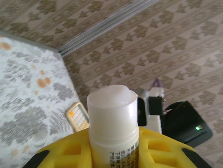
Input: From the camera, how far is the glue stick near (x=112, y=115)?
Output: 2.1 inches.
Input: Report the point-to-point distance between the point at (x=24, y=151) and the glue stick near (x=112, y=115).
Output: 15.9 inches.
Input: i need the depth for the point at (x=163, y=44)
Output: 26.0 inches.
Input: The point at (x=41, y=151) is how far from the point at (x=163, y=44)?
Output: 27.5 inches.
